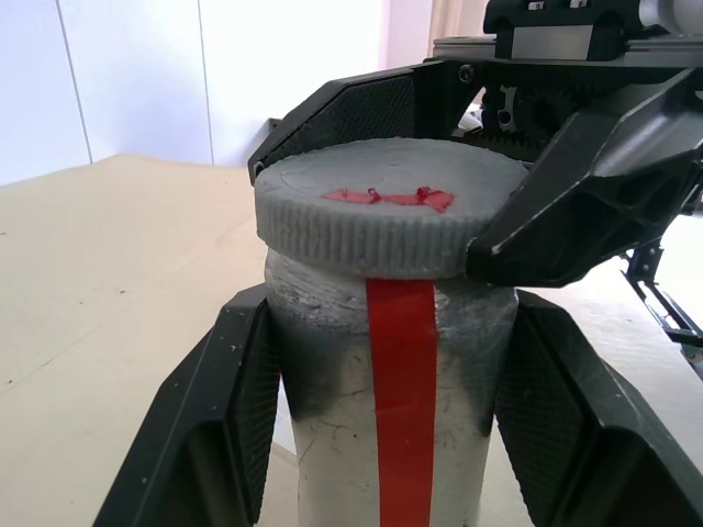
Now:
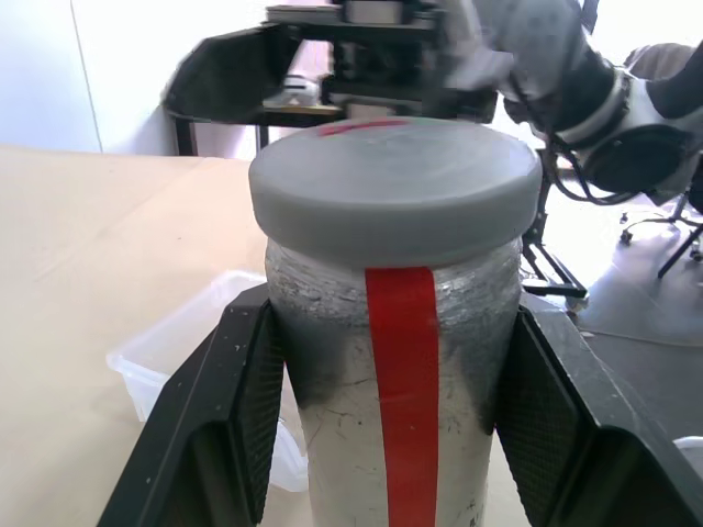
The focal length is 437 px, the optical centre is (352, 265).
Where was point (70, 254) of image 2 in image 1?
[191, 257]
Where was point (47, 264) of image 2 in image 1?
[172, 264]
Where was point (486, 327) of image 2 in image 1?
on the gripper
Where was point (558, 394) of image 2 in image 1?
on the gripper
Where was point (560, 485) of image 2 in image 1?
on the gripper
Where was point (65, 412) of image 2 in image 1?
hidden
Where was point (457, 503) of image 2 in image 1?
on the gripper
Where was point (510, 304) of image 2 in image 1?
on the gripper
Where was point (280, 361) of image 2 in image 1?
on the gripper
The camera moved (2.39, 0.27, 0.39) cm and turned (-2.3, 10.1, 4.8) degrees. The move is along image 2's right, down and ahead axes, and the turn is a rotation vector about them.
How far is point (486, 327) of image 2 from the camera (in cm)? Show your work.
Match in image 1: it moves with the camera, so can't triangulate
Estimated depth ≈ 6.8 cm
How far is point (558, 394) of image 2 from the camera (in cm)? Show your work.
Match in image 1: it moves with the camera, so can't triangulate
Estimated depth ≈ 6.2 cm
